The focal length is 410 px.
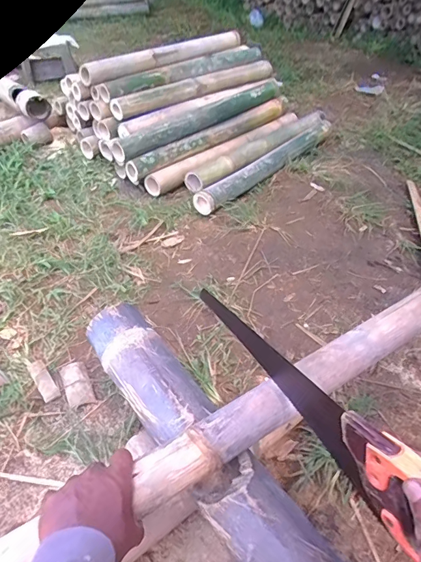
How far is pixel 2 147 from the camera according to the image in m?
1.505

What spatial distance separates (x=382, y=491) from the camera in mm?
414

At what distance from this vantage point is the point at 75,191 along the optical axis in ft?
4.275

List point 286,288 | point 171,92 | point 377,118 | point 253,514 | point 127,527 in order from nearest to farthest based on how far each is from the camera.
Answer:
point 127,527 < point 253,514 < point 286,288 < point 171,92 < point 377,118

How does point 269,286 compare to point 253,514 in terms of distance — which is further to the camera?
point 269,286

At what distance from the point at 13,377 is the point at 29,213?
1.941ft

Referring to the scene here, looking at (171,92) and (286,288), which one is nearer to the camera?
(286,288)

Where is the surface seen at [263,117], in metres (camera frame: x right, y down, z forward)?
(0.196, -0.604, 1.516)

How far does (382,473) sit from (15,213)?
1.162m

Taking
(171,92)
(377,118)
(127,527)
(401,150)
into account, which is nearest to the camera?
(127,527)

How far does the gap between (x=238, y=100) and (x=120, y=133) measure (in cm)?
43.0

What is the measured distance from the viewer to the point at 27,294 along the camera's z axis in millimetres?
972

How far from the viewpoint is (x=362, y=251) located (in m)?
1.050

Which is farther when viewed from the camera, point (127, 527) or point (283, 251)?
point (283, 251)

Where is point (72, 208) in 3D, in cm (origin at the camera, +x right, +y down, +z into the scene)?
(-42.0, -22.1, 124.9)

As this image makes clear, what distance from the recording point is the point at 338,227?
1.127m

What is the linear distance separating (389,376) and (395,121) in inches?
54.92

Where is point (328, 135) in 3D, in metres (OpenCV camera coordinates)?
(0.455, -0.558, 1.578)

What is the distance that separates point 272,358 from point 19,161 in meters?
1.321

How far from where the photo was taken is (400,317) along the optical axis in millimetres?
665

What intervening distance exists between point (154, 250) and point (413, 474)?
851mm

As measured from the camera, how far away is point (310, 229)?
112.9 cm

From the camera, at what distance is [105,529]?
0.392 m
